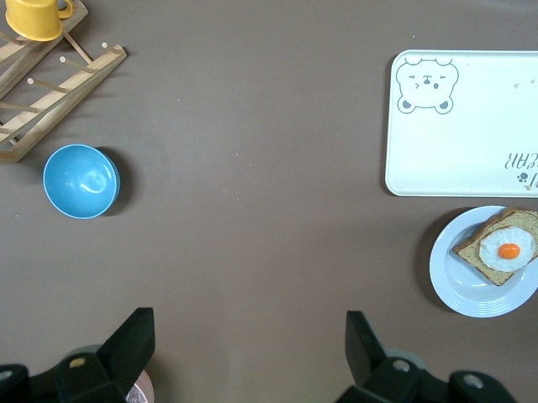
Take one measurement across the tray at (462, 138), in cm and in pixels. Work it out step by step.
True span ≈ 26.6 cm
Opposite edges: (461, 195), (462, 51)
Span in pixels = √((462 - 461)² + (195 - 51)²) = 144 px
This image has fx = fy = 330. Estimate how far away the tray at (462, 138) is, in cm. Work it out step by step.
Depth = focal length × true span / span in pixels = 330 × 26.6 / 144 = 61.0 cm
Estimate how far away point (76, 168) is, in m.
0.608
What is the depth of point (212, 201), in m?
0.636
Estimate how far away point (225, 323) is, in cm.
66.8
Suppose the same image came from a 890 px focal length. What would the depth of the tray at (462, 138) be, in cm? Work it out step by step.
Depth = focal length × true span / span in pixels = 890 × 26.6 / 144 = 164.4 cm
